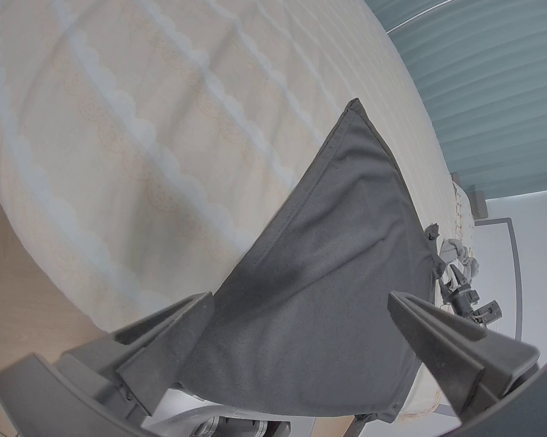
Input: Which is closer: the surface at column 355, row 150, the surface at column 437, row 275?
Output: The surface at column 355, row 150
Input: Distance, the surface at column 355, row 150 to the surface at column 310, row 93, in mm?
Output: 101 mm
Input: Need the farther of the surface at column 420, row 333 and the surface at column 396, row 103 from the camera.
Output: The surface at column 396, row 103
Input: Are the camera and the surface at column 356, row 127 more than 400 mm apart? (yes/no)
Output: No
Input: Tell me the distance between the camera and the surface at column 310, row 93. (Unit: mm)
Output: 211 mm
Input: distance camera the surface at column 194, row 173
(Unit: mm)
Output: 135 mm
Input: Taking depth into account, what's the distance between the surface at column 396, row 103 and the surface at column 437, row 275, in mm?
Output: 542 mm
